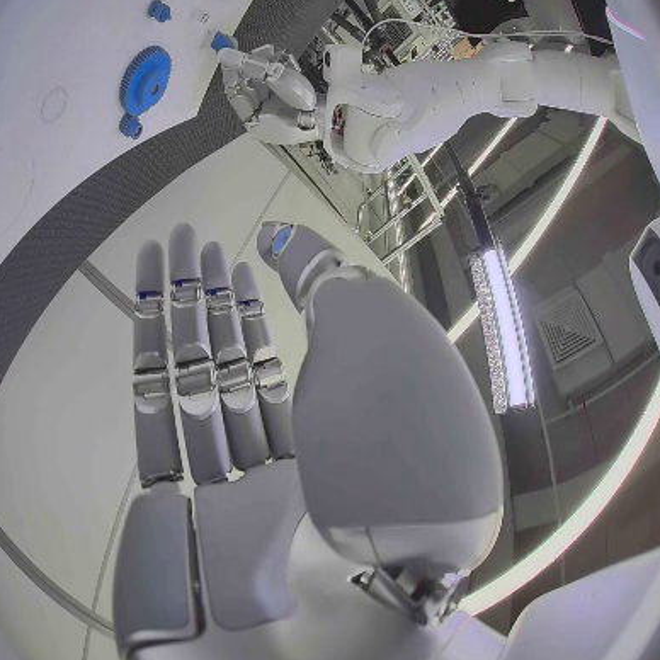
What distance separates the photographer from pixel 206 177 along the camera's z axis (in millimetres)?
1024

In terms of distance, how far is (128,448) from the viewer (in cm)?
84.7

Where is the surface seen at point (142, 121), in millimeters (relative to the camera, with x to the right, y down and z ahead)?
(-214, -194, 168)

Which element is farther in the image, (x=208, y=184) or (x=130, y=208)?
(x=208, y=184)

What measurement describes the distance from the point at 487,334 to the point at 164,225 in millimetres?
1368

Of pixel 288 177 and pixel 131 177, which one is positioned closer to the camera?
pixel 131 177

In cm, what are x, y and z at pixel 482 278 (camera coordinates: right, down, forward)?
(44.8, -11.8, 59.4)

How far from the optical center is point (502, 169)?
98.41 inches

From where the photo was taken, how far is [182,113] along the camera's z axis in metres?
0.233

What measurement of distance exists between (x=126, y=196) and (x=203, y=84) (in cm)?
17.9

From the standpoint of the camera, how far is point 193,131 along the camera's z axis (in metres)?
0.308

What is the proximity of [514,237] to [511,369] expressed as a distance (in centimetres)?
280.2

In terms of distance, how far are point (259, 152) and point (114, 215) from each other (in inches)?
47.13

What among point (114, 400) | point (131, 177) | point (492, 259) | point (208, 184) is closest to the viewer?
point (131, 177)

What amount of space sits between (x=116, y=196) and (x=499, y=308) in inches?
33.43

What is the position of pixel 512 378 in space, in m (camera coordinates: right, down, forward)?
(0.471, 0.102, 0.490)

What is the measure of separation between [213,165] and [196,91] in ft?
3.400

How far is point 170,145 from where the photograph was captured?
274mm

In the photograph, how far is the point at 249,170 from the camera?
1.170 metres

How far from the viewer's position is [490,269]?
0.578m

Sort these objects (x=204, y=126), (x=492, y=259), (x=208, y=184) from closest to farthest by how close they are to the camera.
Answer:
(x=204, y=126), (x=492, y=259), (x=208, y=184)

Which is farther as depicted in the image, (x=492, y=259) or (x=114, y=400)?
(x=114, y=400)

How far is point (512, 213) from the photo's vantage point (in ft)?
7.812
